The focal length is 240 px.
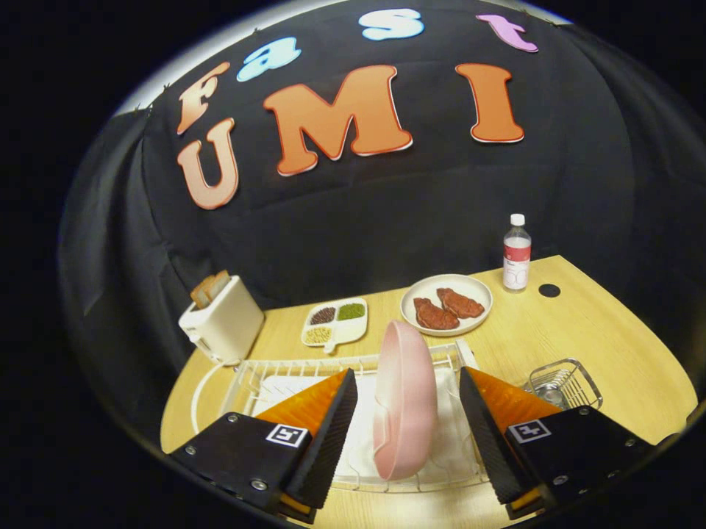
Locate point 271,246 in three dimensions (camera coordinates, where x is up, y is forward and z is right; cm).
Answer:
(6.2, 68.8, -24.6)

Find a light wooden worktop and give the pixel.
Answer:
(610, 345)

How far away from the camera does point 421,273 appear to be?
654 millimetres

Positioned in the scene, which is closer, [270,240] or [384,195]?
[384,195]

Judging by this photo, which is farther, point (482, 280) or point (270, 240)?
point (270, 240)

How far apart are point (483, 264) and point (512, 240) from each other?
0.225 meters

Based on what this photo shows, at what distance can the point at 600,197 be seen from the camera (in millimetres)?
392

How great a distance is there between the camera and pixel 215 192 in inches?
24.70

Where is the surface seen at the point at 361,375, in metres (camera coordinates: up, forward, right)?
(-0.210, 0.361, 0.006)

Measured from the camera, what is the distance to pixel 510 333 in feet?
1.131

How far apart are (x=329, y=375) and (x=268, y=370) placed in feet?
0.461

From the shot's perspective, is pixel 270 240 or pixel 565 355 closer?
pixel 565 355

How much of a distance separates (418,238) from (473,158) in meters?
0.281

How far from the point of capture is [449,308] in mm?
453

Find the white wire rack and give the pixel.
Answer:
[250, 371]

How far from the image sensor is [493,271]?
21.99 inches

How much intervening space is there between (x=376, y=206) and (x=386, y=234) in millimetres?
89

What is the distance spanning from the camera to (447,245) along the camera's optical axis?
23.72 inches

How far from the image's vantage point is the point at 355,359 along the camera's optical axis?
0.339 m
